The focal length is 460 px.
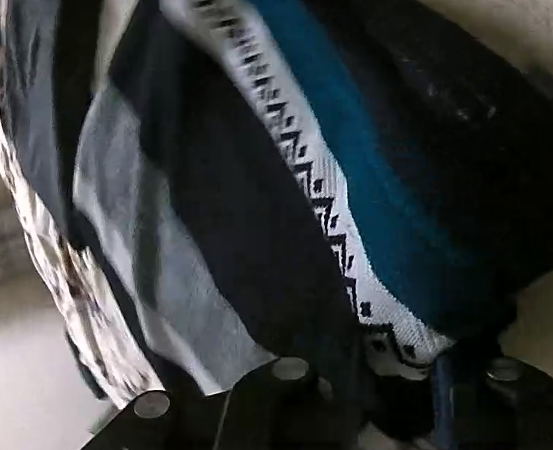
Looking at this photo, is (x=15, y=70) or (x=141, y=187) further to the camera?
(x=15, y=70)

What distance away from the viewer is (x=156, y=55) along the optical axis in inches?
8.15

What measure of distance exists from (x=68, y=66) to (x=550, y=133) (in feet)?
1.258

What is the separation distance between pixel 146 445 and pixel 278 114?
0.383 feet

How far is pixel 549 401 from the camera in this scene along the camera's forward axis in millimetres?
64

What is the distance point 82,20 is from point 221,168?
25.7 cm

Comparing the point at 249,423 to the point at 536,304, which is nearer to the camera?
the point at 249,423

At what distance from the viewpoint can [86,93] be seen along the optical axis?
387mm

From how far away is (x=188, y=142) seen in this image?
20.0cm

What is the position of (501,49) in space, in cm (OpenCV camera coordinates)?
(6.5, -5.1, 11.5)

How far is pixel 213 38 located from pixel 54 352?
7.281 feet

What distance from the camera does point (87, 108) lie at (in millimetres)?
398

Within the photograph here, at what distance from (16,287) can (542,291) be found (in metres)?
2.410

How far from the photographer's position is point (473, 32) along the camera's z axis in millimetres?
120

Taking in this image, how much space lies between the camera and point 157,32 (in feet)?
0.672

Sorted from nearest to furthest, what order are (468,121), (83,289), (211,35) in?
(468,121) < (211,35) < (83,289)

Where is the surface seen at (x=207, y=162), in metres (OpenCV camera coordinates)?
(-0.030, -0.025, 0.193)

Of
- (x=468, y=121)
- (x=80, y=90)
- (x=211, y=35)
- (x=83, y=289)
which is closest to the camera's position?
(x=468, y=121)

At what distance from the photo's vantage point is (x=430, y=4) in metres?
0.128

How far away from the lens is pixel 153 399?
8.2 cm

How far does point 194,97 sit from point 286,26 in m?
0.065

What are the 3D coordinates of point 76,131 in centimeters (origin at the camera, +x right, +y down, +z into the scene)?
(-19.8, -8.0, 40.6)

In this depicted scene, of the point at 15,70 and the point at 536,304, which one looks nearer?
the point at 536,304
